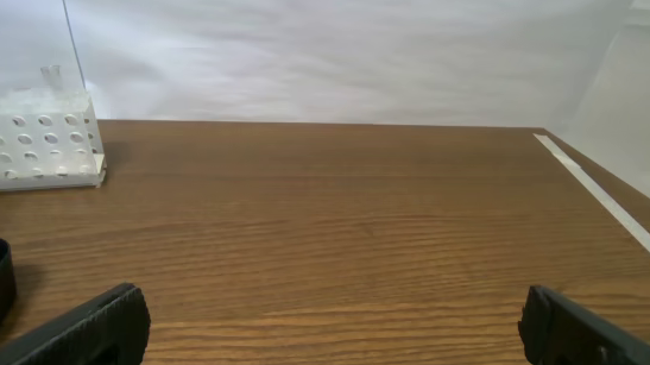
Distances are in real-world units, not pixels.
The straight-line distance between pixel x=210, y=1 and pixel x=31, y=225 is thirty-four centimetres.
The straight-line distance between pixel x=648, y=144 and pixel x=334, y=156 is fifty-one centimetres.
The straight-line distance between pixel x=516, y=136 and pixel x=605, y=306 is forty centimetres.
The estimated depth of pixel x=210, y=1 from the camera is fifty-three centimetres.
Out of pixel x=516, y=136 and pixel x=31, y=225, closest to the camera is pixel x=31, y=225.
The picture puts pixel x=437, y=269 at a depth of thirty-seven centimetres.
